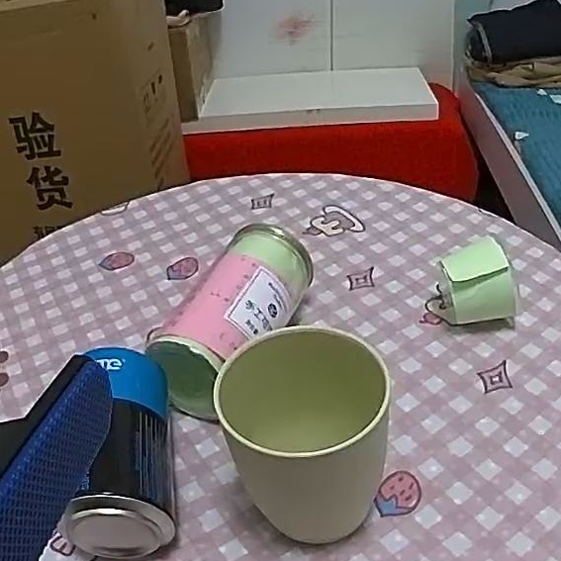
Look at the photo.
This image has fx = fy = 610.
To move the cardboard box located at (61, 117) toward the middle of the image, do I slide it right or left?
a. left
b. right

b

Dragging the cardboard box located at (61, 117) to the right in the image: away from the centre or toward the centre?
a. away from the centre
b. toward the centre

b

